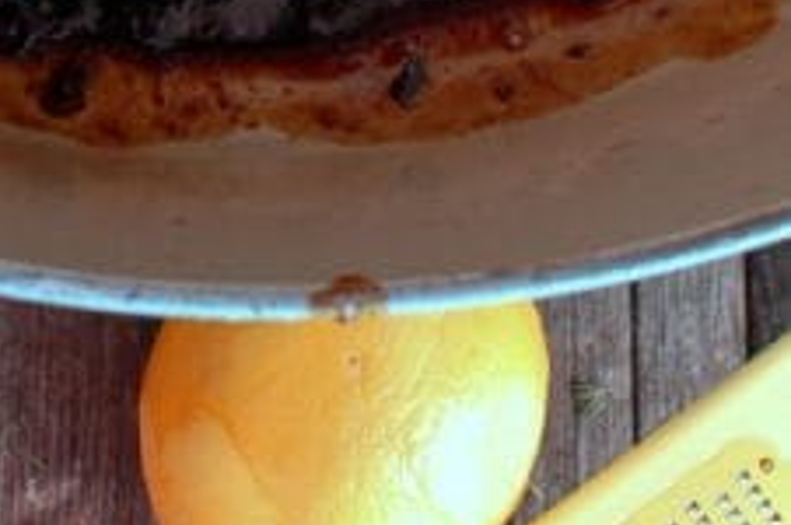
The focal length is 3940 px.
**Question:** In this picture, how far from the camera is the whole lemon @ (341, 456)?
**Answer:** approx. 0.637 meters

